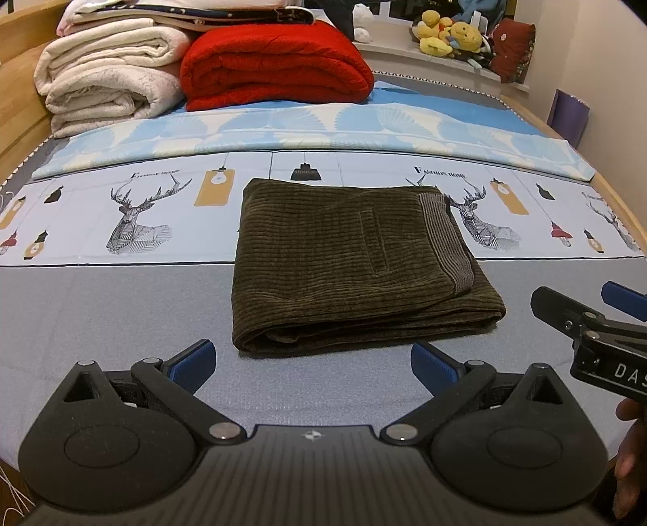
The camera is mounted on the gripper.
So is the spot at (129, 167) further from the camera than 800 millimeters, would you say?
nope
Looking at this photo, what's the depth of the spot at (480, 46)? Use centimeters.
102.8 centimeters
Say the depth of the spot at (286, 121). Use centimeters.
69.9 centimeters
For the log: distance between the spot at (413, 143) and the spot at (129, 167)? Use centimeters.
66.6 centimeters
